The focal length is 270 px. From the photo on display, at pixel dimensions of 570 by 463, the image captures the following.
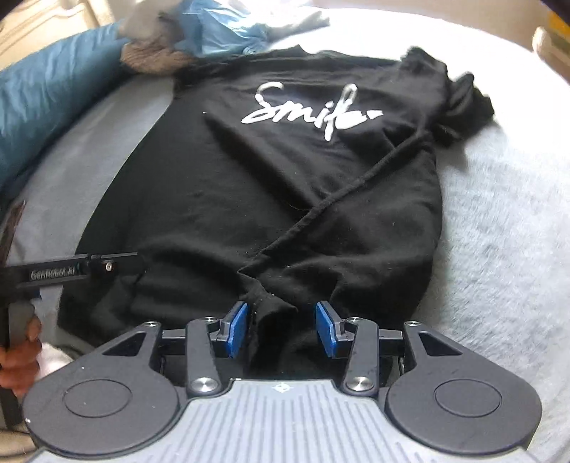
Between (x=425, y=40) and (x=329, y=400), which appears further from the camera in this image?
(x=425, y=40)

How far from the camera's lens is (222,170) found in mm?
254

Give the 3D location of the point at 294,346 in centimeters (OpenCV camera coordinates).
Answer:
(0.5, 6.6, 14.1)

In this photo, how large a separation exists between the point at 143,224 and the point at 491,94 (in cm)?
47.9

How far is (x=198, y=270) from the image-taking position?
0.183m

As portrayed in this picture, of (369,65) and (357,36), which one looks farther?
(357,36)

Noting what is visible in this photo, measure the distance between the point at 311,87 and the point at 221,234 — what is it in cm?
23.0

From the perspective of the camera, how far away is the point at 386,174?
0.662ft

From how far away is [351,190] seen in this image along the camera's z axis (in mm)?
197

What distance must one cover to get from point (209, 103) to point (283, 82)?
0.357 ft

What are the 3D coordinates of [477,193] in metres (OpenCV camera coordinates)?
(0.168, -0.036, 0.185)

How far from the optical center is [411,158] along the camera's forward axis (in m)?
0.207

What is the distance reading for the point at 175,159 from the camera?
27.6 centimetres

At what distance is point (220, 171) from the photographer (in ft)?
0.831

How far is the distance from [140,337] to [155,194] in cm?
20.9

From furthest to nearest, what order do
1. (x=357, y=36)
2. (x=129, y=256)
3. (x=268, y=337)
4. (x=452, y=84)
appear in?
(x=357, y=36) → (x=452, y=84) → (x=129, y=256) → (x=268, y=337)

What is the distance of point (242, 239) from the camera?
208 millimetres
